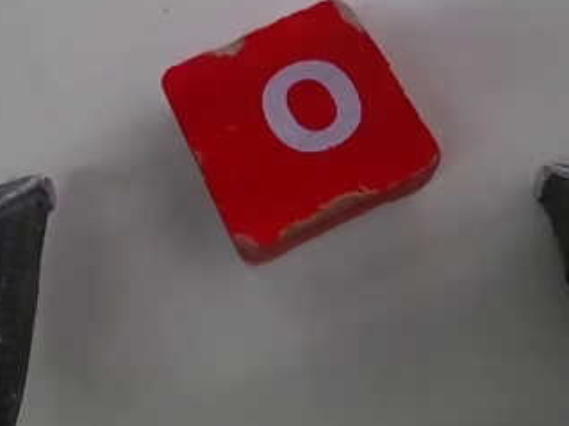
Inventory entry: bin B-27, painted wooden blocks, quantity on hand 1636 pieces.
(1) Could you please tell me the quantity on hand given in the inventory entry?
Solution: The quantity on hand is 1636 pieces.
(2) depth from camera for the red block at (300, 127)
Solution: 100 mm
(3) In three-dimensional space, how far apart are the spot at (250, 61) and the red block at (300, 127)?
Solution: 13 mm
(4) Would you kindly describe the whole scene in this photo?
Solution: A red square block with rounded corners and a white O-shaped mark lies at an angle on a plain, pale grey surface. Its paint is chipped along some edges, showing a tan material underneath. Dark gripper fingers are partly visible at the left and right edges of the photo.
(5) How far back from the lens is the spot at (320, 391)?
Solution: 99 mm
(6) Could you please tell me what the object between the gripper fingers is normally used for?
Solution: It looks like a toy block, which is normally used for play or for learning letters or numbers.
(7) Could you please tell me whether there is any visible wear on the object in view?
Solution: Yes, its paint is chipped in several places along the edges.
